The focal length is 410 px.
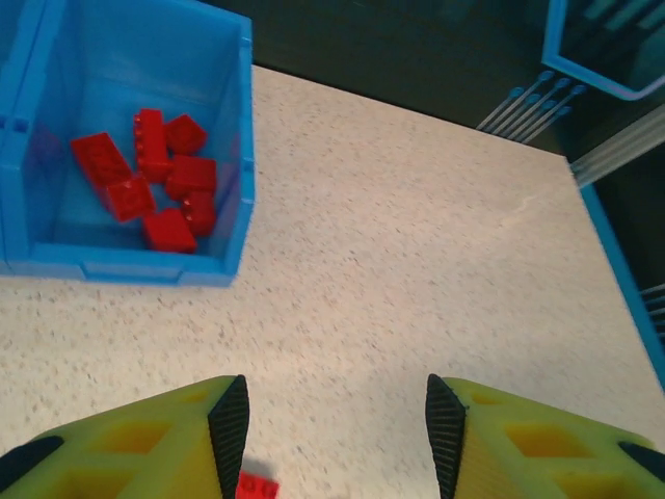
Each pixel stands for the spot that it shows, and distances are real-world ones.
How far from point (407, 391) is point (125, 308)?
27.7 centimetres

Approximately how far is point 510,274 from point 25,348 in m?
0.54

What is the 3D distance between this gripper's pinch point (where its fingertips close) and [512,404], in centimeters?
3.8

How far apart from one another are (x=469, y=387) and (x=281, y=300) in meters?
0.32

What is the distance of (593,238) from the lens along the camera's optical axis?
69.2 centimetres

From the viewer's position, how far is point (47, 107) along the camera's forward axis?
276mm

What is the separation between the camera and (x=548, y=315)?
1.823ft

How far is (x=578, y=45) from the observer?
1.786 feet

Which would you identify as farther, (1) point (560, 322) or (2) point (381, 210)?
(1) point (560, 322)

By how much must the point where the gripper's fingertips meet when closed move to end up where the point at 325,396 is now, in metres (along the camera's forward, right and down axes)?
(0.279, -0.007, 0.102)

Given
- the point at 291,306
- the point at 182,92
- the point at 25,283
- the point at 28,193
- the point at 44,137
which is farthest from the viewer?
the point at 182,92

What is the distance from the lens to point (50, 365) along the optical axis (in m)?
0.29

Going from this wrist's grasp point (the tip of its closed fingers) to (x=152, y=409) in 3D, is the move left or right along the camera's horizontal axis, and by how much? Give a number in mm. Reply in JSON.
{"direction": "left", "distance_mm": 34}

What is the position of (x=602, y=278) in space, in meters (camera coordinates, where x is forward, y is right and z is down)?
(0.653, 0.440, 0.047)

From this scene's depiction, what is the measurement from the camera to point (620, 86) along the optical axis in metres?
0.62

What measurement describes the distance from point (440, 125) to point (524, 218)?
19.7 cm

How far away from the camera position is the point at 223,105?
396mm

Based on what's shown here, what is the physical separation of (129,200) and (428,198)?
372mm

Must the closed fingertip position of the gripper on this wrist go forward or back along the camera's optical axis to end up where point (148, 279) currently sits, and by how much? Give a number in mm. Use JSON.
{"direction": "forward", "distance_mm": 225}

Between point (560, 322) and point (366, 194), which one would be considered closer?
point (366, 194)

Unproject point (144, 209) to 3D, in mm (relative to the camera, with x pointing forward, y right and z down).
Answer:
(338, -158, -33)

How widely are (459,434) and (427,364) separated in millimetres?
382

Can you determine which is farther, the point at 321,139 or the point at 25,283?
the point at 321,139

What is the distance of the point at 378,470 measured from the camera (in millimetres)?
363

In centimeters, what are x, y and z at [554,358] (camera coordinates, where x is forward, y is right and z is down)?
(52.4, 29.0, 14.3)

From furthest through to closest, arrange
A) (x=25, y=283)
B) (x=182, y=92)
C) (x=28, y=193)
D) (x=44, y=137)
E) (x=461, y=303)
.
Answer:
(x=461, y=303) > (x=182, y=92) > (x=25, y=283) > (x=44, y=137) > (x=28, y=193)

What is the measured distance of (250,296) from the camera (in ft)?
1.25
